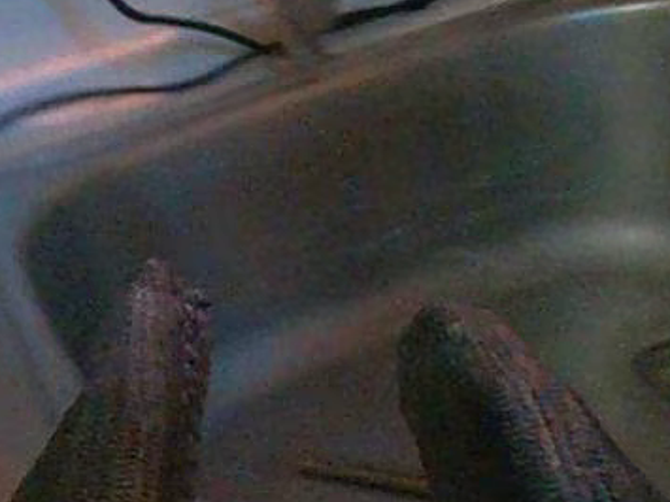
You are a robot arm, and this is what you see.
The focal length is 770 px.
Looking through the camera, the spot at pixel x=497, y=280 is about 554 millimeters away.
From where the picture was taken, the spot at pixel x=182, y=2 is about 482 millimeters away.
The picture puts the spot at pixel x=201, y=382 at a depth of 83 millimeters.
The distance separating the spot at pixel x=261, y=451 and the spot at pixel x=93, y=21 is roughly 276 millimeters.
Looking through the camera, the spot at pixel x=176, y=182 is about 414 millimeters away.
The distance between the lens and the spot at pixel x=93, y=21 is 458 millimeters.
